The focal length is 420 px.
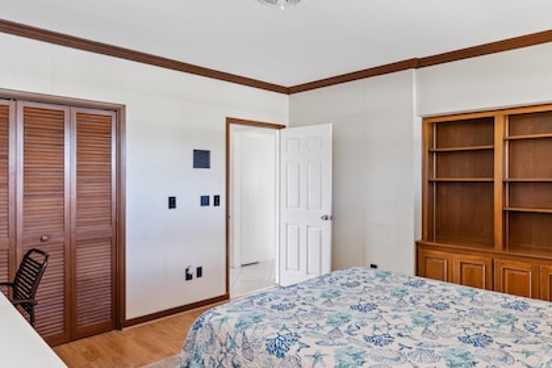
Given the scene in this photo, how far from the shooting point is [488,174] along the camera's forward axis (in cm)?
386

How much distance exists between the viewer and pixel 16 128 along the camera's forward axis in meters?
3.32

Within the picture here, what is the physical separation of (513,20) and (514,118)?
41.4 inches

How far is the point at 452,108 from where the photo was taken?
3.75m

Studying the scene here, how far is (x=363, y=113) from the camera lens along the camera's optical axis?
4.44 meters

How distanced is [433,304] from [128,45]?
10.3ft

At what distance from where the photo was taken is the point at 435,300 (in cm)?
240

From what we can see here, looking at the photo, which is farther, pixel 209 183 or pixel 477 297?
pixel 209 183

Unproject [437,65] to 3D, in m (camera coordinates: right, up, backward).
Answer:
(1.53, 1.13, -3.83)

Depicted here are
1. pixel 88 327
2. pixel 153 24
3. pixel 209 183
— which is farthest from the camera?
pixel 209 183

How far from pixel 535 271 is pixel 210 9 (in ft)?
10.4

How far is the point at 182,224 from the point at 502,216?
300cm

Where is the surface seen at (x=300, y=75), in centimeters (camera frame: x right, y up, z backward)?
(28, 121, -458)

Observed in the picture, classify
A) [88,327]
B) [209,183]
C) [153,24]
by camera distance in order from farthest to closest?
1. [209,183]
2. [88,327]
3. [153,24]

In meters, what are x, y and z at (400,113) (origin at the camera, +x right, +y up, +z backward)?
(1.25, 0.71, -4.09)

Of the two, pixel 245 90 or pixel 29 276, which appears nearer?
pixel 29 276

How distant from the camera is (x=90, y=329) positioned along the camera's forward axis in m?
3.73

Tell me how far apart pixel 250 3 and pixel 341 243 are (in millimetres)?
2890

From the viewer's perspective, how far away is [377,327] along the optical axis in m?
2.01

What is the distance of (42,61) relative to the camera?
11.1 feet

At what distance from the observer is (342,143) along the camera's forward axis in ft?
15.4

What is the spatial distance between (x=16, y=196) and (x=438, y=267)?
3.55m

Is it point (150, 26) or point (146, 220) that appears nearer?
point (150, 26)
